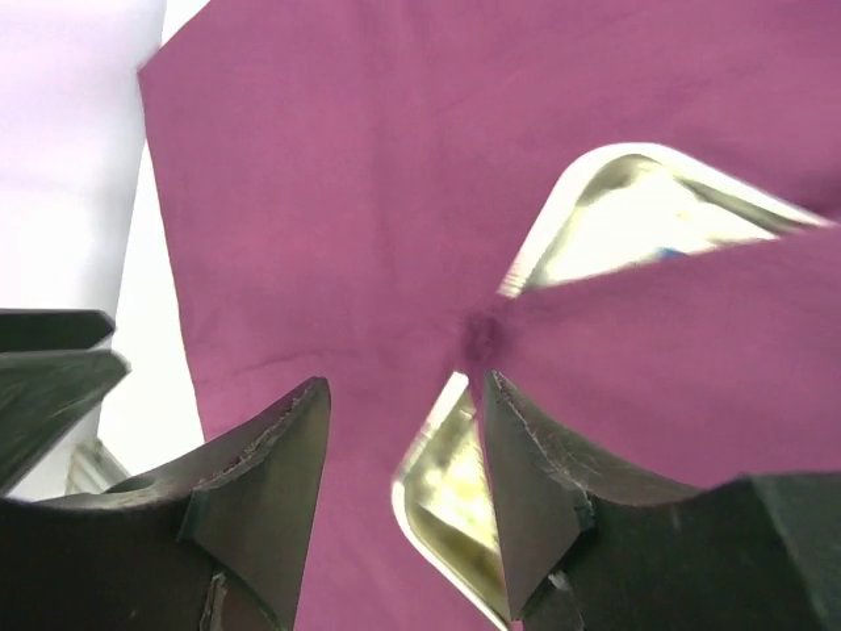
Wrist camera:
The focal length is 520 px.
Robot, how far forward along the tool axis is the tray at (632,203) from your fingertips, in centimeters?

11.7 centimeters.

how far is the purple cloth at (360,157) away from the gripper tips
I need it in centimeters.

24.3 centimeters.

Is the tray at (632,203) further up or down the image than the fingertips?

Up.

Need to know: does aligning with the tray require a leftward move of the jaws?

No.

